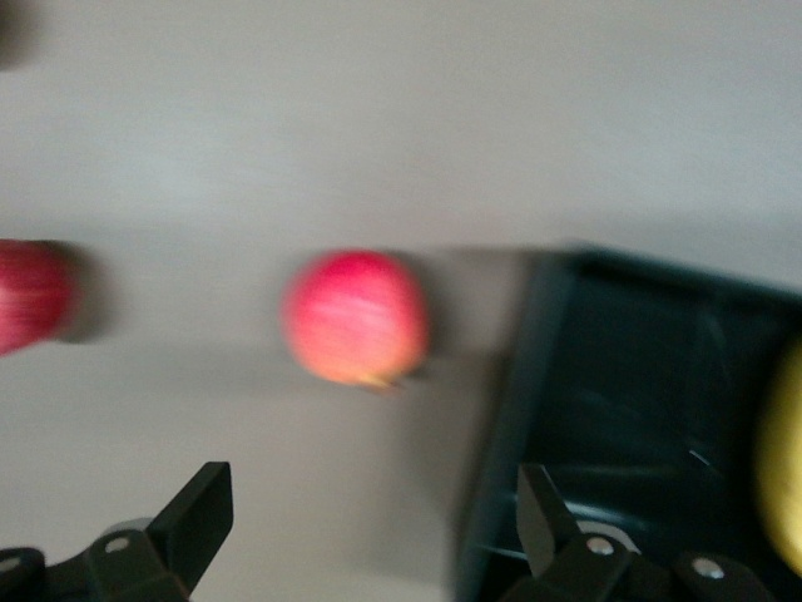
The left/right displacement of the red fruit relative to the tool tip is 0.015m to the left.
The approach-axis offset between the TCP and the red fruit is 0.092m.
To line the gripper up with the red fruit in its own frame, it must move 0.048m up.
